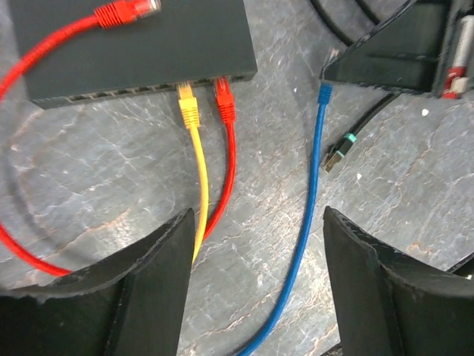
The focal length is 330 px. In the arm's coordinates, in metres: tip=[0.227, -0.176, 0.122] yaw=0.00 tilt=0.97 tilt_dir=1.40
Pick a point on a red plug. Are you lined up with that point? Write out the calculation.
Red plug: at (119, 13)
Where the gripper would land if lowered vertically: (226, 208)
Gap right in the image ≈ -0.077 m
Gap up in the image ≈ 0.133 m
Image right, in the arm's axes = (cos(yaw), sin(yaw)) = (cos(0.00), sin(0.00)) = (1.000, 0.000)
Image up, in the arm's axes = (-sin(yaw), cos(yaw)) = (0.000, 1.000)
Move = gap right × image right + gap up × image up = -0.077 × (1.000, 0.000) + 0.133 × (0.000, 1.000) = (-0.077, 0.133) m
Target = tip + move = (0.227, -0.176) + (-0.077, 0.133) = (0.150, -0.043) m
Distance to move = √((-0.077)² + 0.133²) = 0.154 m
Lined up (within 0.02 m)? 0.154 ≥ 0.02, so no
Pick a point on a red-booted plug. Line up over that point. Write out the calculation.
Red-booted plug: at (224, 95)
Where the gripper would land if lowered vertically: (226, 208)
Gap right in the image ≈ -0.003 m
Gap up in the image ≈ 0.088 m
Image right, in the arm's axes = (cos(yaw), sin(yaw)) = (cos(0.00), sin(0.00)) = (1.000, 0.000)
Image up, in the arm's axes = (-sin(yaw), cos(yaw)) = (0.000, 1.000)
Move = gap right × image right + gap up × image up = -0.003 × (1.000, 0.000) + 0.088 × (0.000, 1.000) = (-0.003, 0.088) m
Target = tip + move = (0.227, -0.176) + (-0.003, 0.088) = (0.224, -0.088) m
Distance to move = √((-0.003)² + 0.088²) = 0.088 m
Lined up already (within 0.02 m)? 0.088 ≥ 0.02, so no
